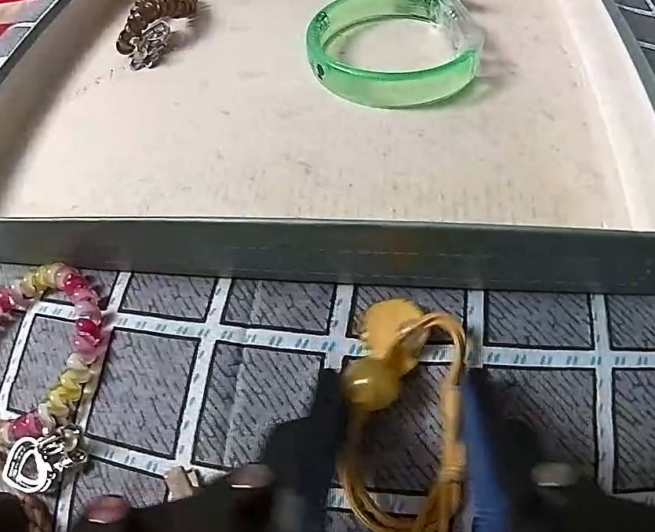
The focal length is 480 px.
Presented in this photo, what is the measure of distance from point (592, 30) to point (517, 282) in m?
0.14

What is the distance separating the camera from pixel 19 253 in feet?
0.52

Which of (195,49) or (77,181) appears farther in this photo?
(195,49)

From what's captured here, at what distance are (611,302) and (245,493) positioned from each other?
0.393 feet

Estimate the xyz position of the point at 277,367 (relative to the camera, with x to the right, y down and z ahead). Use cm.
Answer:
(-1.5, 2.9, 13.6)

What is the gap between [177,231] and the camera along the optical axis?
0.420 feet

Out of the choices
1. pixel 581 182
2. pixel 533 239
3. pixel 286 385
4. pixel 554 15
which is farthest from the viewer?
pixel 554 15

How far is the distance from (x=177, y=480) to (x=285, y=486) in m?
0.06

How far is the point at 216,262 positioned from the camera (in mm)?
144

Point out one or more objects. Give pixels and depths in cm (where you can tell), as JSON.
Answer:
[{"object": "green bangle", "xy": [395, 59]}, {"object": "yellow cord", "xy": [412, 467]}, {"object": "brown coil tie", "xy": [160, 23]}, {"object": "tray", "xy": [285, 251], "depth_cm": 13.1}]

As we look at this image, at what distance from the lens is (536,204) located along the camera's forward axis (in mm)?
151

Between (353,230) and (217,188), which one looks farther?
(217,188)

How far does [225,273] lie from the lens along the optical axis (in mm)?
149

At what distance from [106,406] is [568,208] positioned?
6.50 inches

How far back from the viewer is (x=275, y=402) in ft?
0.43

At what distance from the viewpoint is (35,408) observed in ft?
0.45

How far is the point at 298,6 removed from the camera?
227 mm

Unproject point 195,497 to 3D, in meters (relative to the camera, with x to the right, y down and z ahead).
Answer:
(-0.024, 0.040, 0.075)
